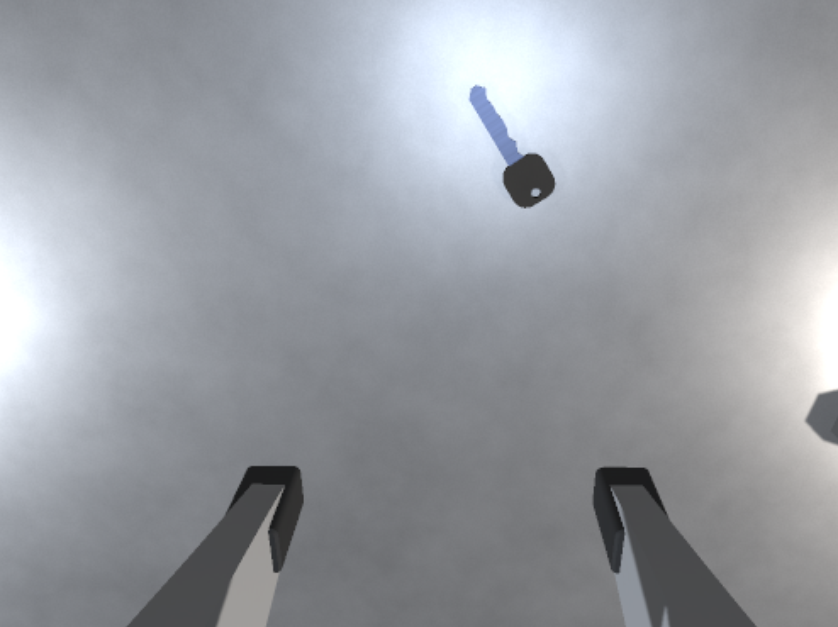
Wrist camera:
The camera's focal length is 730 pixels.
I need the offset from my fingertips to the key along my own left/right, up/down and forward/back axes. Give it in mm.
27 mm right / 24 mm up / 203 mm forward.
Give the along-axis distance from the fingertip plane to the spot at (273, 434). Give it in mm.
206 mm.
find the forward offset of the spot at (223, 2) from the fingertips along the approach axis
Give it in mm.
211 mm.
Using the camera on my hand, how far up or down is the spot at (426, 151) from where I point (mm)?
29 mm up.
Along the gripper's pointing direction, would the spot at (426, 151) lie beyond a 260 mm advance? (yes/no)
No.
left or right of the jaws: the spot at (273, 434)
Left.
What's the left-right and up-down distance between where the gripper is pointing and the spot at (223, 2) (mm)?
90 mm left / 84 mm up.
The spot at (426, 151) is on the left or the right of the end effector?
Left.
